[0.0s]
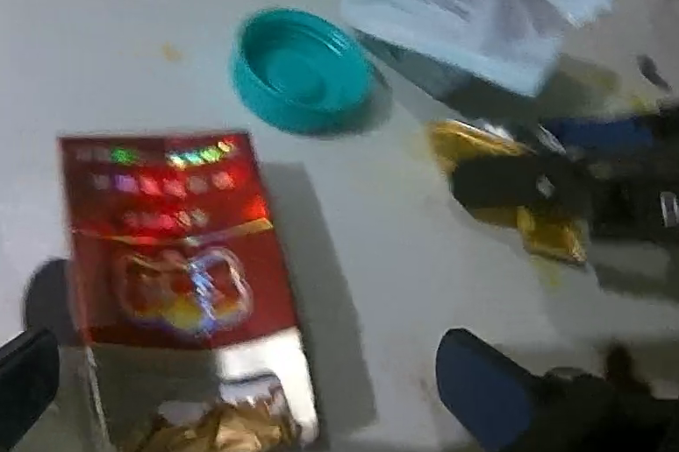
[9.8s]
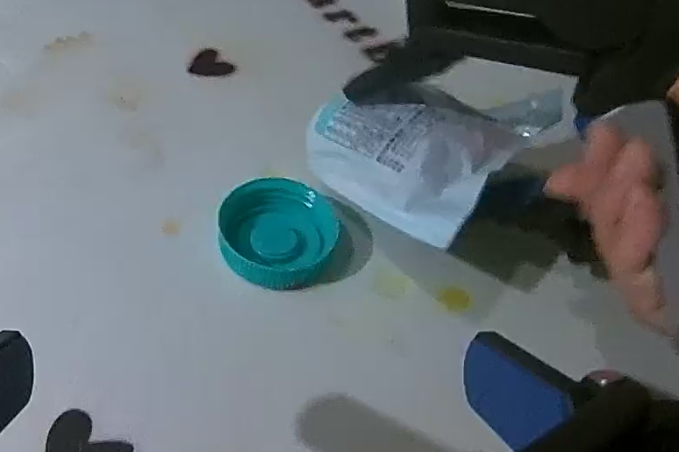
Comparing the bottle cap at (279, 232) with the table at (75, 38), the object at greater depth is the table.
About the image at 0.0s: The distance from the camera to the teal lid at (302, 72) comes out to 23.2 centimeters.
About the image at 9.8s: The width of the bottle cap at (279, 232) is 4.9 centimeters.
